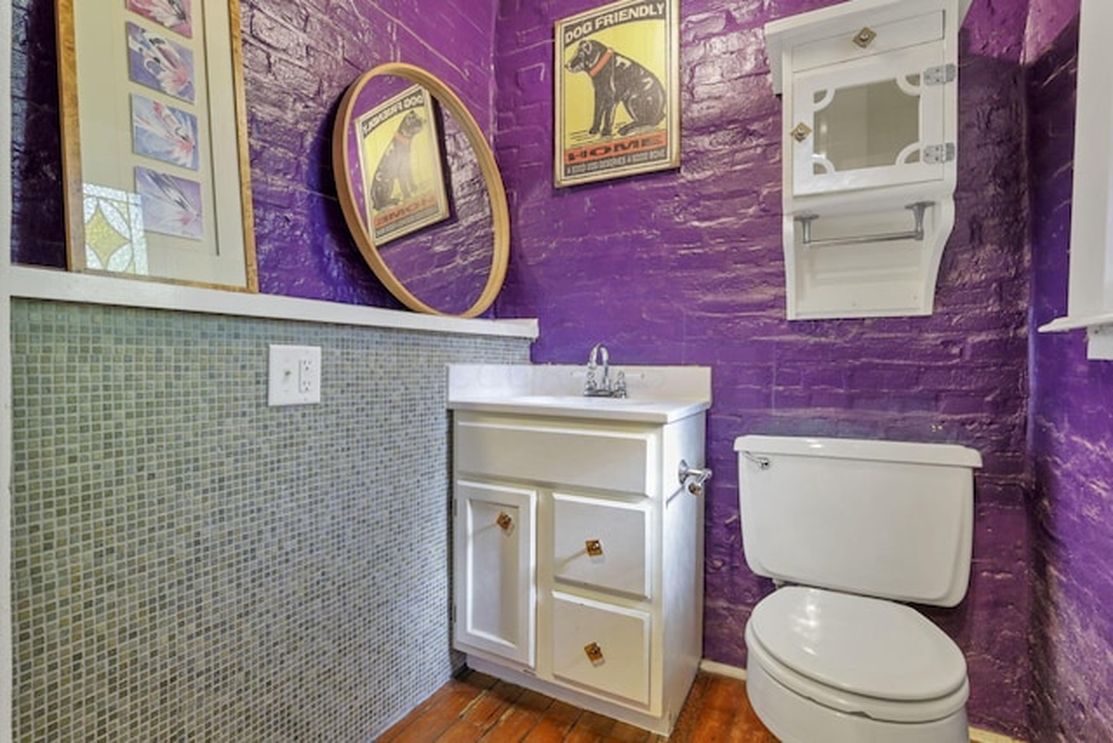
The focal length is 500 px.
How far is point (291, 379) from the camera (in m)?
1.121
